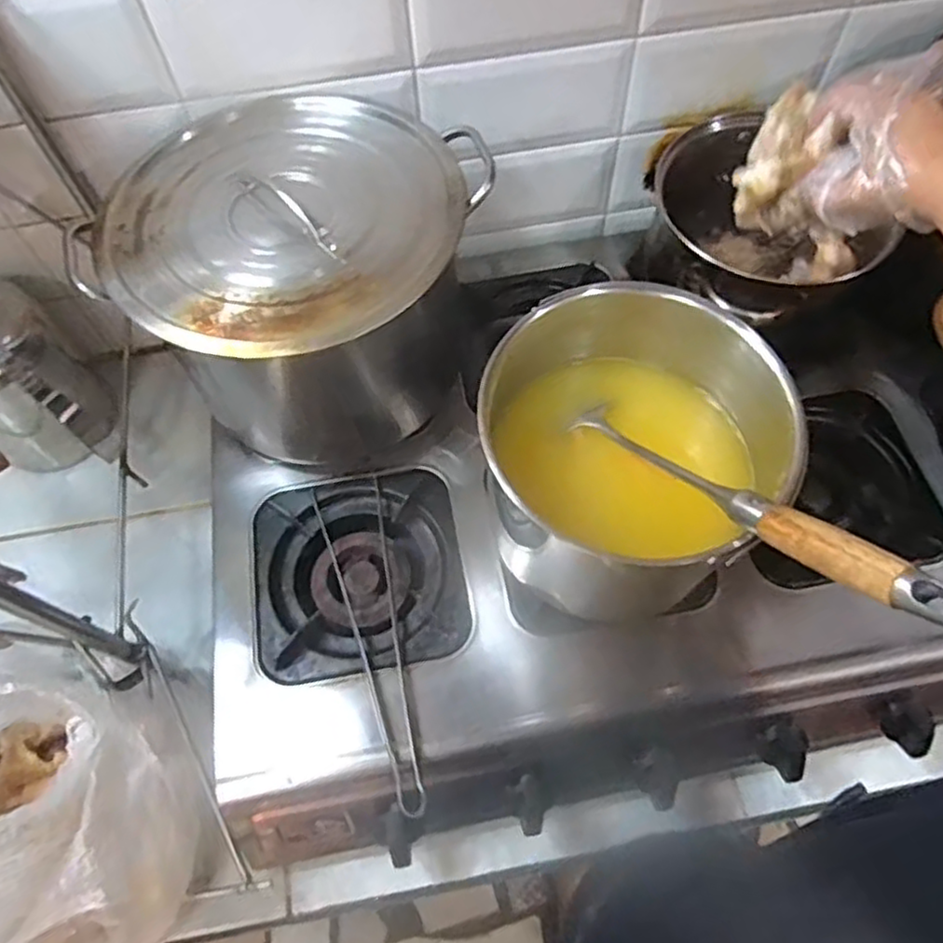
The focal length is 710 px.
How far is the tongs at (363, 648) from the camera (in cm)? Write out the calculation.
Edge pixels: (315, 490), (416, 820)
Real size ≈ 28.9 cm
Size in pixels = sqrt((416 - 315)^2 + (820 - 490)^2) = 345 px
Distance = focal length * real size / size in pixels = 710 * 28.9 / 345 = 59.5 cm
